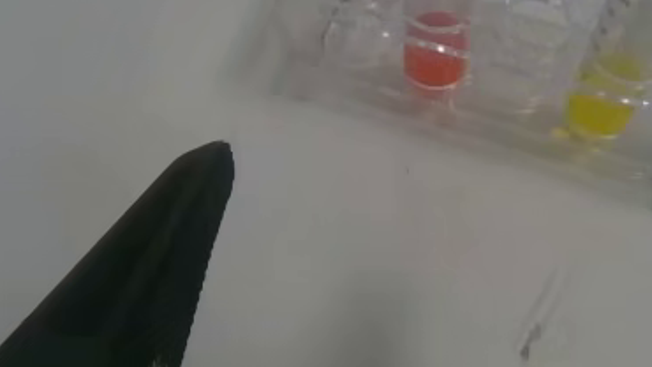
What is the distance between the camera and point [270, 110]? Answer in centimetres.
29.3 cm
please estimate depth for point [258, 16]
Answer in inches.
12.6 in
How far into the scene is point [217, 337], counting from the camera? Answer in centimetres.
24.7 cm
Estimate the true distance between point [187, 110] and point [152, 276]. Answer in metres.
0.221 m
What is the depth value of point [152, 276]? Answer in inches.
3.5 in
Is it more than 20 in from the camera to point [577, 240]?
nope
